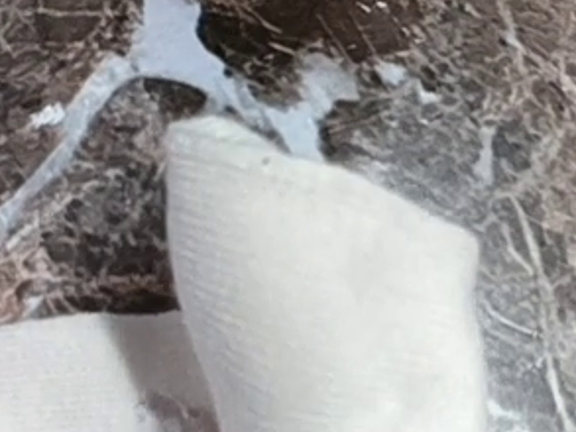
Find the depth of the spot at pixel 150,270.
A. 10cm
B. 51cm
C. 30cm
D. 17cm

A.

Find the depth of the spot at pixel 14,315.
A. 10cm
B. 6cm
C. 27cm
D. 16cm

A.

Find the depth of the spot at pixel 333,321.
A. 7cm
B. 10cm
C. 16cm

A.

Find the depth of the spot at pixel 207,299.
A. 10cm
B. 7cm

B.

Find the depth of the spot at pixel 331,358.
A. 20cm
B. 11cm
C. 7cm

C.

